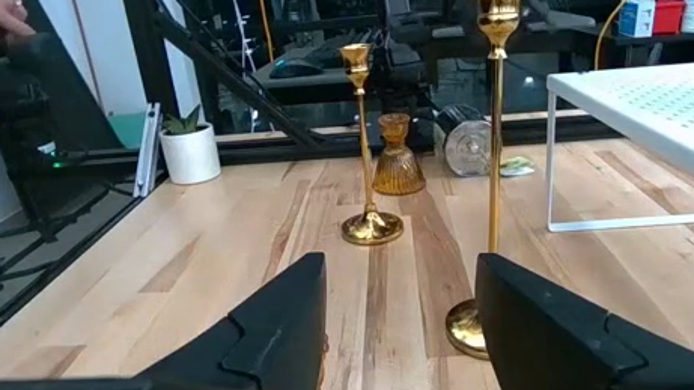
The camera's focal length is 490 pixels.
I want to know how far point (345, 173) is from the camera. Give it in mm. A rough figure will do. Roughly 703 mm
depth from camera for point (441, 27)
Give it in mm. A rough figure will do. Roughly 559 mm
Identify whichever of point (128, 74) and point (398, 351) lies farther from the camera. Point (128, 74)
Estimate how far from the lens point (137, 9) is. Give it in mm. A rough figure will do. Roughly 707 mm
